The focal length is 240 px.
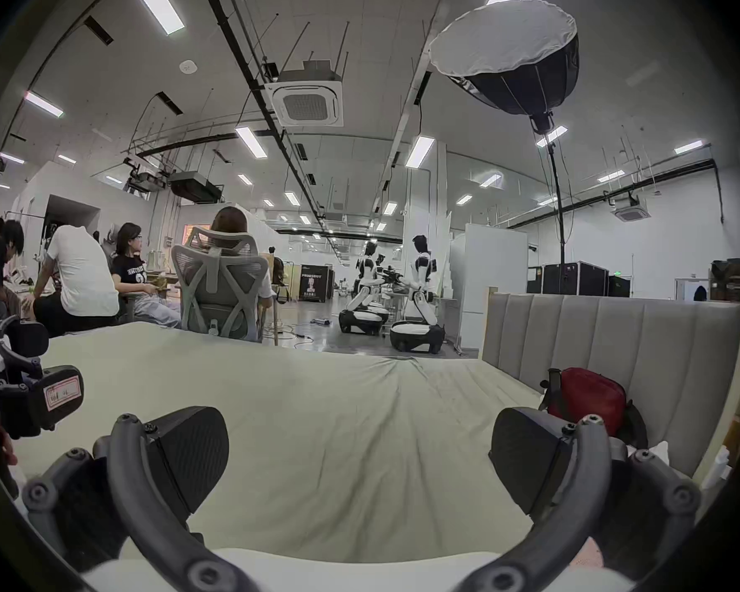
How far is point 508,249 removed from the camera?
9.467ft

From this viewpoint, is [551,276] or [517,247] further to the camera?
[551,276]

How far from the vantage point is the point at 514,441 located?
0.235ft

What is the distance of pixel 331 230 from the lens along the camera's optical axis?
759.6 cm

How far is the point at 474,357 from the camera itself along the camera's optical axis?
111.62 inches

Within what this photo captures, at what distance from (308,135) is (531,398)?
6.95m

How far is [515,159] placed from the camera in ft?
17.32

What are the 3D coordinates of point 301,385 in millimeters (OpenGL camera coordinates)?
(-212, -279, -686)

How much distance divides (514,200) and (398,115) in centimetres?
474.8

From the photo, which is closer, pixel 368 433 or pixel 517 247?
pixel 368 433

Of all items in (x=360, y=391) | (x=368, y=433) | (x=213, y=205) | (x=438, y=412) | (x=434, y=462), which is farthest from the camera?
(x=213, y=205)

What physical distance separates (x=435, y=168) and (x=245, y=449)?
22.276 feet

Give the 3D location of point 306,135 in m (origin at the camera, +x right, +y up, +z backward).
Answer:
(-1.677, 4.345, -5.303)

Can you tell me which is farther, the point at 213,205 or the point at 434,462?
the point at 213,205

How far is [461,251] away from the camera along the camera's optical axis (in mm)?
3254

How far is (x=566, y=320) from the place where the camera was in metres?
0.59

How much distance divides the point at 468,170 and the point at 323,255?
5.19m

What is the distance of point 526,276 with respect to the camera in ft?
9.43

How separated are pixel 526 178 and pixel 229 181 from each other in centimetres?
943.3

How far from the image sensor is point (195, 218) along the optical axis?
5.63 meters

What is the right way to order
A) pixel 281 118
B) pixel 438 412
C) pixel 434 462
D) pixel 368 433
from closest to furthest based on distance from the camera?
pixel 434 462 → pixel 368 433 → pixel 438 412 → pixel 281 118

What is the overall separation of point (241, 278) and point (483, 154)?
706.0cm

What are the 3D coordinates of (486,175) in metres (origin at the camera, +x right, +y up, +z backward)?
(3.558, 3.635, -6.078)
